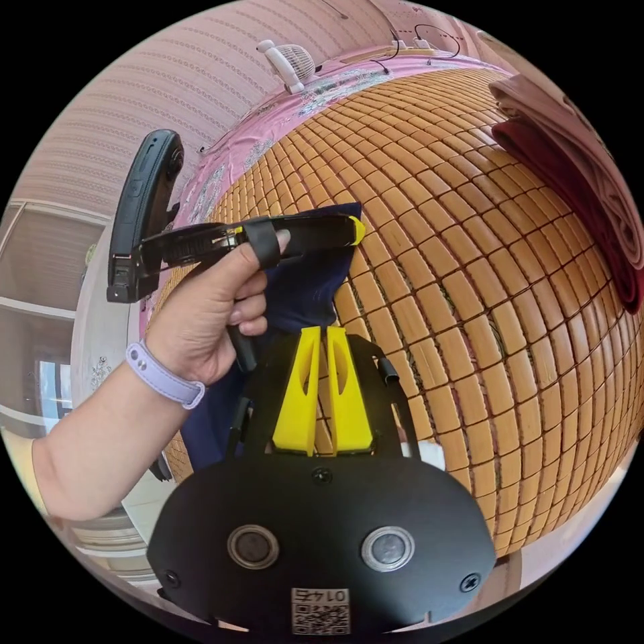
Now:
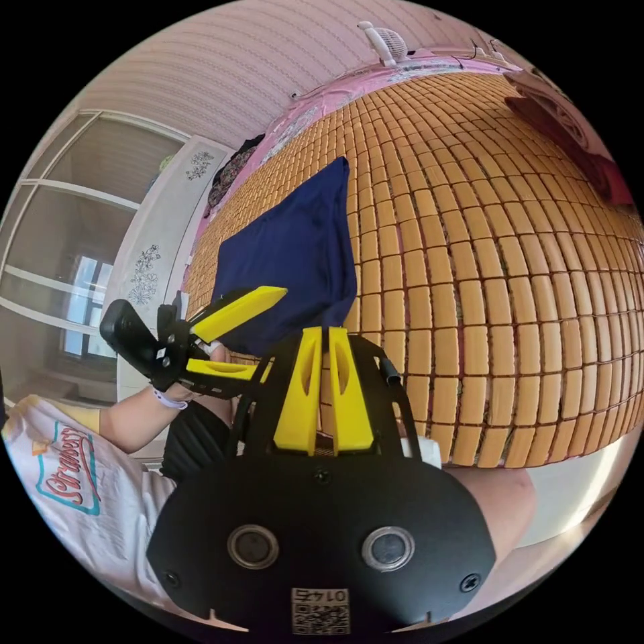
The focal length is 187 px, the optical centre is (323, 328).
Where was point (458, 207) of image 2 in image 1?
[459, 423]
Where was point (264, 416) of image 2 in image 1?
on the gripper
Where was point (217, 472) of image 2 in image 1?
on the gripper
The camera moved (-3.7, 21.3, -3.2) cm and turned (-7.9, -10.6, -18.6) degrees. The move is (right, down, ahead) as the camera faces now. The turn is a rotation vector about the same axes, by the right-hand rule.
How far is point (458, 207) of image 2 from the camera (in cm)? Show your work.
Same point in image 1: (459, 423)
Lens distortion: too large to triangulate
Depth ≈ 13.5 cm
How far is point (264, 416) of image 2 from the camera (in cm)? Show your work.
Same point in image 1: it moves with the camera, so can't triangulate
Depth ≈ 6.5 cm
